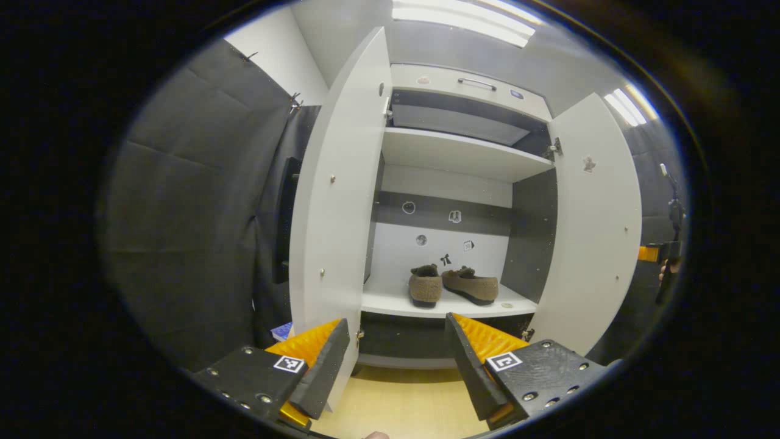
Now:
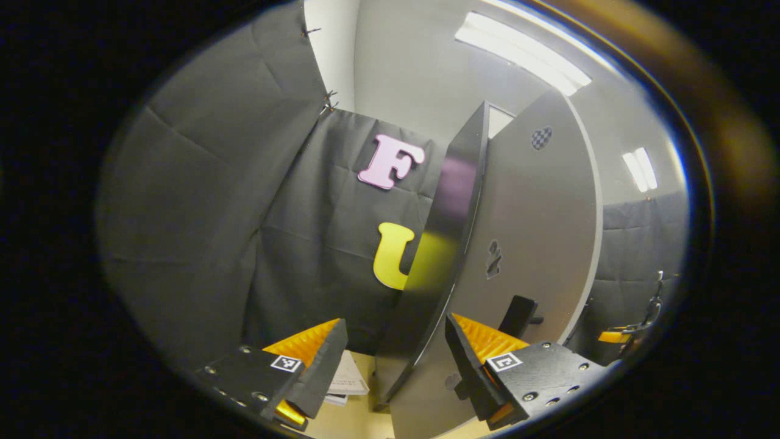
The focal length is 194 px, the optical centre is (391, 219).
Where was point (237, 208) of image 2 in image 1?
[231, 203]
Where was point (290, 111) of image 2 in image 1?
[259, 117]
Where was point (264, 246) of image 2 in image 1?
[263, 232]
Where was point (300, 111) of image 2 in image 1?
[268, 115]
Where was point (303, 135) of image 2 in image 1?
[277, 133]
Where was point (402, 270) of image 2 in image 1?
hidden
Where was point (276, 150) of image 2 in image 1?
[256, 151]
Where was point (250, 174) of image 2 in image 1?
[236, 173]
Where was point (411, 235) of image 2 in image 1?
hidden
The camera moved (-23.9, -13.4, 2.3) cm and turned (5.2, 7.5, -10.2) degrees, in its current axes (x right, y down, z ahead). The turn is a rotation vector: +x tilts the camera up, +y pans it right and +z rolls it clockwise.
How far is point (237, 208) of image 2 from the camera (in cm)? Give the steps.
Same point in image 1: (231, 203)
Lens distortion: too large to triangulate
Depth ≈ 61.7 cm
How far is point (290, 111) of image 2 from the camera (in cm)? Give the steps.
Same point in image 1: (259, 117)
Lens distortion: too large to triangulate
Depth ≈ 70.6 cm
